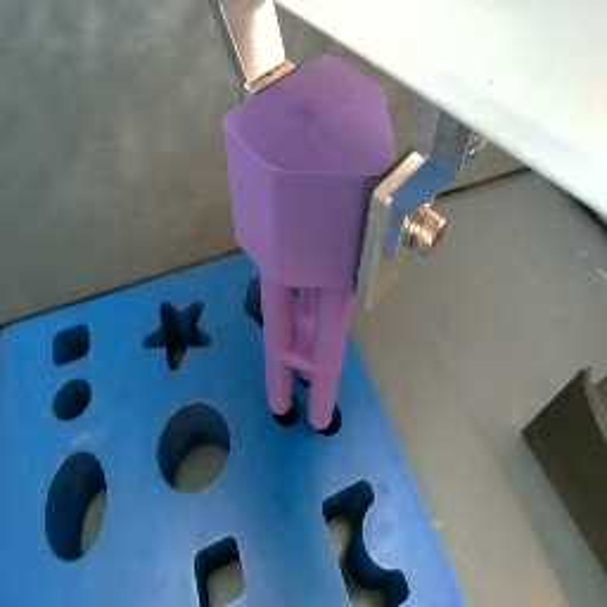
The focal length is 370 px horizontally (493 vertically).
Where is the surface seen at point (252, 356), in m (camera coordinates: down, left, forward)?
(0.026, 0.030, 0.257)

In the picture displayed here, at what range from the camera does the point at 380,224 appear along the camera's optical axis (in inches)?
4.75

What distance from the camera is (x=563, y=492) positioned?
270 mm

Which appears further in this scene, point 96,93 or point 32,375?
point 96,93

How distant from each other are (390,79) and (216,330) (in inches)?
10.87

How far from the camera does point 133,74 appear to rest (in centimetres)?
31.6

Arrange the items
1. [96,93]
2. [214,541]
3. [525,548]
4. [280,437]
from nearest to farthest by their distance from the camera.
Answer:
[214,541] → [280,437] → [525,548] → [96,93]

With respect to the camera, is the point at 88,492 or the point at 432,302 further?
the point at 432,302

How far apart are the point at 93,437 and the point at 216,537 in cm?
9.0

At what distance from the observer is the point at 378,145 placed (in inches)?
5.11

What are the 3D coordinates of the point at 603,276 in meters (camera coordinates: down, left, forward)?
(-0.024, -0.324, 0.387)

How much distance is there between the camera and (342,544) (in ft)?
0.816

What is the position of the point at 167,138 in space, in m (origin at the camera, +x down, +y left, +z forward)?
(-0.112, 0.115, 0.330)

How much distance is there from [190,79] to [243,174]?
235 millimetres

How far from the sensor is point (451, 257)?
0.386 m

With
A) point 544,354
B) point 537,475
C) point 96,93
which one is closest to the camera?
point 537,475

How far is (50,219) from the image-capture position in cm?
31.0

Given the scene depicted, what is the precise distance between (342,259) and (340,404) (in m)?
0.117

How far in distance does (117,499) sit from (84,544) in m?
0.058

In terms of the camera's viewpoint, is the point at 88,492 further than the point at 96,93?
No

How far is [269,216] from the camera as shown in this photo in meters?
0.137

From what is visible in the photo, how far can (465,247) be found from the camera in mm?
394

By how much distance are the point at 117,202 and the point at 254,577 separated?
25.7 cm
